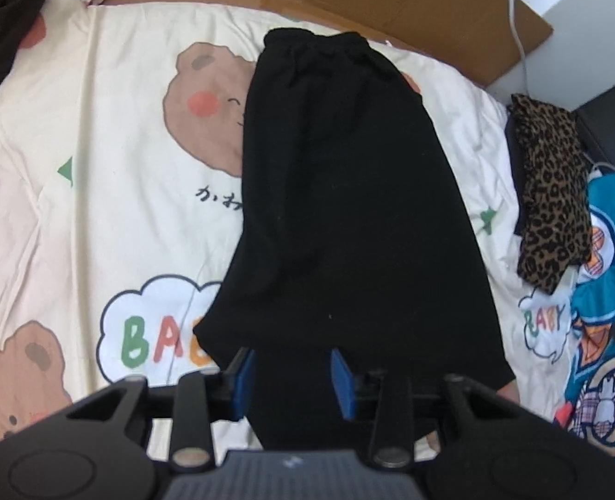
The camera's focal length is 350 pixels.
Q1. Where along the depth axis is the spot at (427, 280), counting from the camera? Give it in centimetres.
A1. 39.3

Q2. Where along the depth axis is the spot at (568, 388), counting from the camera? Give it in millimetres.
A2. 461

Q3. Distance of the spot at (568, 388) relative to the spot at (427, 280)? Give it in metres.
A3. 0.417

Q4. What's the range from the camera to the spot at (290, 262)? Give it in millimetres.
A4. 343

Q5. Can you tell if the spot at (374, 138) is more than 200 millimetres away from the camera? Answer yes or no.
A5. yes

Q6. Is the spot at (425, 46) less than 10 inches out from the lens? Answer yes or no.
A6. no

